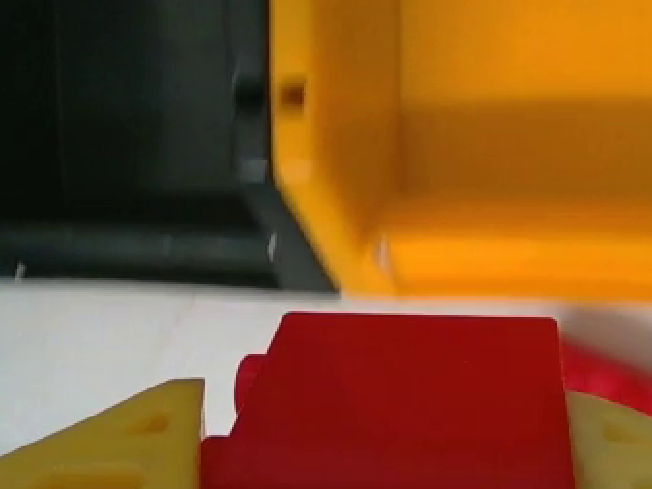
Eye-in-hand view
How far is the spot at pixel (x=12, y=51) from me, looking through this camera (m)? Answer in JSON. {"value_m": 0.242}
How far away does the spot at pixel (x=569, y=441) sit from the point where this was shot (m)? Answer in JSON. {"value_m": 0.079}
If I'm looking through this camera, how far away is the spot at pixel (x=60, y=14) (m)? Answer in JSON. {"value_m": 0.258}
